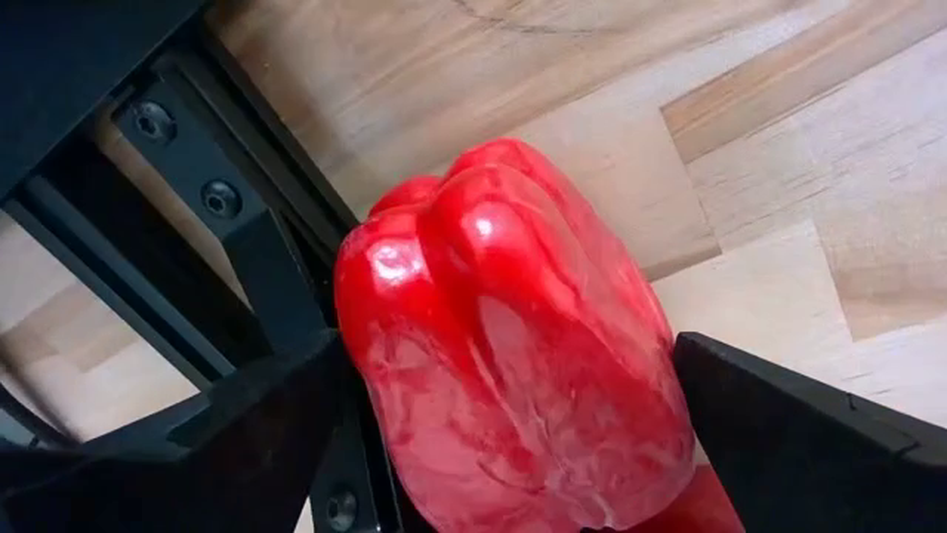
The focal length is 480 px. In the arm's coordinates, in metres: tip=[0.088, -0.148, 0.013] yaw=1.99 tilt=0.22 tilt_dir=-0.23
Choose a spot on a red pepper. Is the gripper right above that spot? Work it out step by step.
Red pepper: at (511, 348)
Where the gripper would land: (521, 353)
Offset right in the image ~ -0.001 m
Offset up in the image ~ 0.017 m
Image right, in the arm's axes = (cos(yaw), sin(yaw)) = (cos(1.99), sin(1.99)) = (-0.407, 0.913)
Image up, in the arm's axes = (-sin(yaw), cos(yaw)) = (-0.913, -0.407)
Move = offset right * image right + offset up * image up = -0.001 * (-0.407, 0.913) + 0.017 * (-0.913, -0.407) = (-0.015, -0.008) m
Target = tip + move = (0.088, -0.148) + (-0.015, -0.008) = (0.073, -0.156) m
Length of the move = sqrt((-0.015)**2 + (-0.008)**2) = 0.017 m
Lined up (within 0.02 m)? 0.017 < 0.02, so yes
